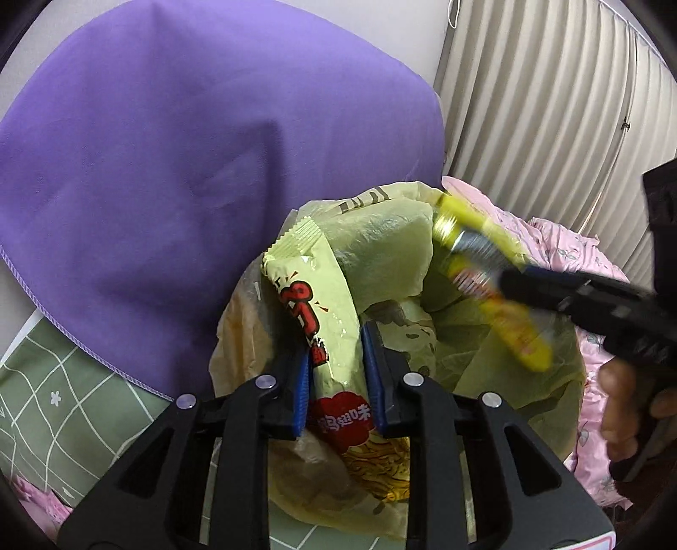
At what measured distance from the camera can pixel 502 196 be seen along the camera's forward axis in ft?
4.138

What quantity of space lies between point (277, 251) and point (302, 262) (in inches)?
0.48

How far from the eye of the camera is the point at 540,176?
3.522 ft

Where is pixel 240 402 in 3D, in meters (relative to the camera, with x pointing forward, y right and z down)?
(0.065, -0.027, 0.038)

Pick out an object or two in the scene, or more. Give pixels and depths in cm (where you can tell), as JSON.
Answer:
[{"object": "green packet", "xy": [328, 334], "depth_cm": 9.5}, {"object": "bag", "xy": [381, 237]}]

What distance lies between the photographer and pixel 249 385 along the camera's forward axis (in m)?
0.073

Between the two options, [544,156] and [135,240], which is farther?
[544,156]

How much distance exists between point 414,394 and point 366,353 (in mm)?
28

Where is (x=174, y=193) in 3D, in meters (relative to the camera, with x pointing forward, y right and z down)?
(0.145, -0.107, -0.052)

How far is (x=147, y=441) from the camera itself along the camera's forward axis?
0.046 m

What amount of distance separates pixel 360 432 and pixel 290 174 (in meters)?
0.167

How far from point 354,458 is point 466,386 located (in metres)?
0.106

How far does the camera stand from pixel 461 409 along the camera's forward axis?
0.065m

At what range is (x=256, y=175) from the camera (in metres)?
0.170

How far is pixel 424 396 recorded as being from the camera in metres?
0.066

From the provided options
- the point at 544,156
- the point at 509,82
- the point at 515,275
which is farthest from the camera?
the point at 544,156

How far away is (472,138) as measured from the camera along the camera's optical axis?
1.167m

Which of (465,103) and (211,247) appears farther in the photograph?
(465,103)
